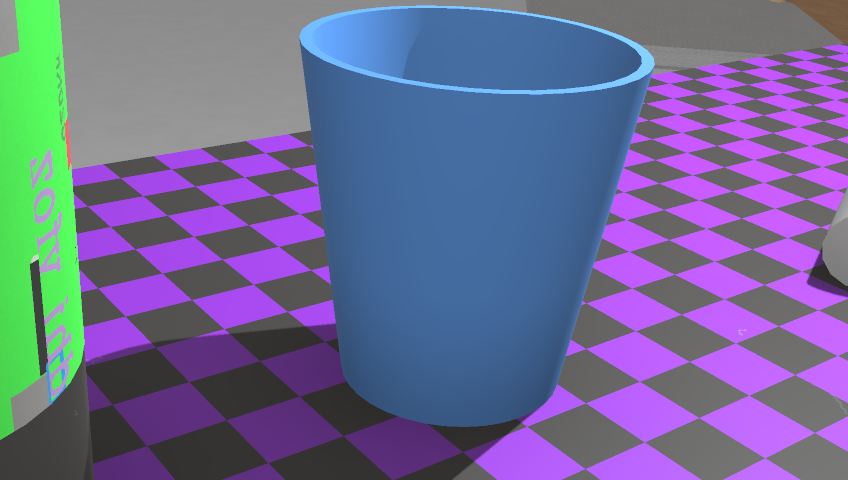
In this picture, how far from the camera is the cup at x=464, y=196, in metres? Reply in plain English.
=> The image puts the cup at x=464, y=196 at a depth of 0.237 meters.
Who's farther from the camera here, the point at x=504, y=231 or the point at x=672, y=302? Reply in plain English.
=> Of the pair the point at x=504, y=231 and the point at x=672, y=302, the one farther out is the point at x=672, y=302.
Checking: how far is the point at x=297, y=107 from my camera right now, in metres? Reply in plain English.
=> Looking through the camera, the point at x=297, y=107 is about 2.596 meters away.
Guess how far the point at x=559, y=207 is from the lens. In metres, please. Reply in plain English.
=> From the lens, the point at x=559, y=207 is about 0.245 meters away.
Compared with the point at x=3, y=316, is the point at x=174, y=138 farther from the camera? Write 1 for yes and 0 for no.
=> 1
